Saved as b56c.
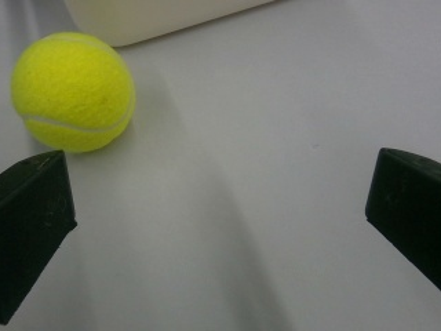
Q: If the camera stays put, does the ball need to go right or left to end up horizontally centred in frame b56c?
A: right
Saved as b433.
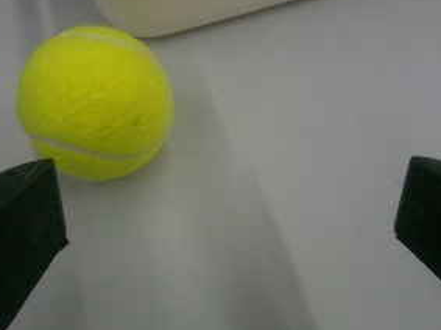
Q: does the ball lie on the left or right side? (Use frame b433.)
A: left
